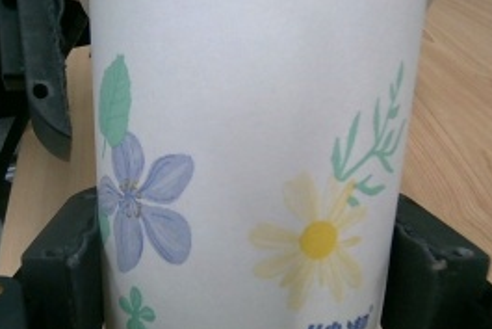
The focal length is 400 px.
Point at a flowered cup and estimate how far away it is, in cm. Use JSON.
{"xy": [255, 60], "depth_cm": 5.4}
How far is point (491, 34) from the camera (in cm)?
39.0
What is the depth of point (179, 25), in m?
0.055
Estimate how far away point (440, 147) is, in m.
0.295
